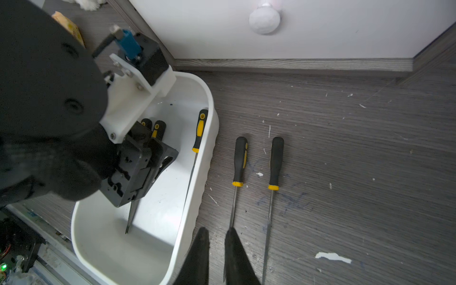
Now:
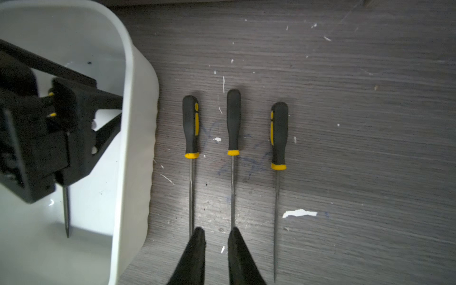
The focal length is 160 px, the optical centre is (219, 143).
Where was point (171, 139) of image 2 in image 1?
[221, 168]
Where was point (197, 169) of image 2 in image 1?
[239, 196]
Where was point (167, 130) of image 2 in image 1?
[219, 160]
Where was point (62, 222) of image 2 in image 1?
[126, 219]
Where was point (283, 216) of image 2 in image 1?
[316, 257]
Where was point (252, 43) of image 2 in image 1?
[295, 103]
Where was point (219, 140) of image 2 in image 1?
[261, 175]
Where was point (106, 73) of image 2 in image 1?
[182, 113]
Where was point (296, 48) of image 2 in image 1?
[334, 110]
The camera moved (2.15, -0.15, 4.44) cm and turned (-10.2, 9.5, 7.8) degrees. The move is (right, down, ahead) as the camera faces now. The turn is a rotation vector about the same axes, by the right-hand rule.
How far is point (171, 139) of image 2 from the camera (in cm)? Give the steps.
In image 1: (221, 168)
Lens distortion: small
Corrected for the turn = (221, 168) rotated by (10.2, -9.5, -7.8) degrees = (196, 141)
Parallax in x = 196 - 171 = 25 px
Pixels from centre = 196 - 219 = -23 px
Depth = (focal length × move right - pixels from centre × move ahead) / parallax = (160 × 2.15 - (-23) × 4.44) / 25 = (344 - (-102.12)) / 25 = 446.12 / 25 = 17.8 cm
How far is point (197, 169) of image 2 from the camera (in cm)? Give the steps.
In image 1: (239, 196)
Lens distortion: small
Corrected for the turn = (239, 196) rotated by (10.2, -9.5, -7.8) degrees = (217, 164)
Parallax in x = 217 - 197 = 20 px
Pixels from centre = 217 - 219 = -2 px
Depth = (focal length × move right - pixels from centre × move ahead) / parallax = (160 × 2.15 - (-2) × 4.44) / 20 = (344 - (-8.88)) / 20 = 352.88 / 20 = 17.6 cm
